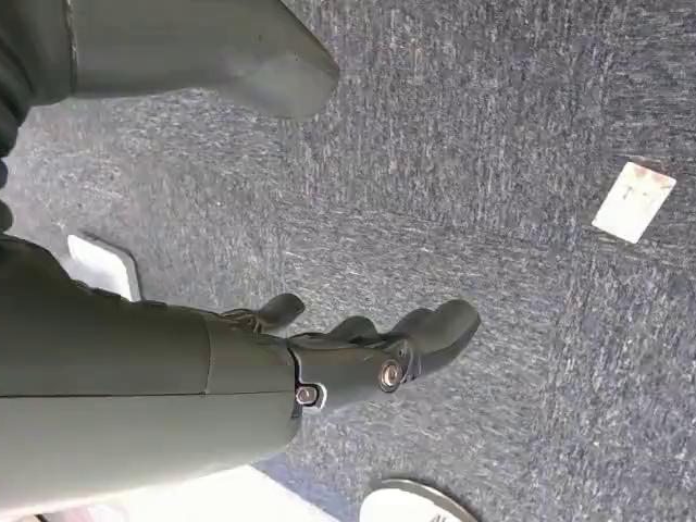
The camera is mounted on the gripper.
Between the spot at x=431, y=487 and the spot at x=335, y=127, the nearer to the camera turns out to be the spot at x=335, y=127.
Between the spot at x=223, y=117 and the spot at x=547, y=165, the nearer to the camera turns out to be the spot at x=547, y=165.
Between the spot at x=636, y=60 and the spot at x=670, y=491, the nearer to the camera turns out to be the spot at x=636, y=60.
The z-distance from the camera to the spot at x=338, y=425 is 42.3 inches.
The distance from the spot at x=431, y=487 to the spot at x=636, y=60 is 32.9 inches.
The spot at x=670, y=491 lies at a distance from the spot at x=338, y=425 of about 25.0 inches.
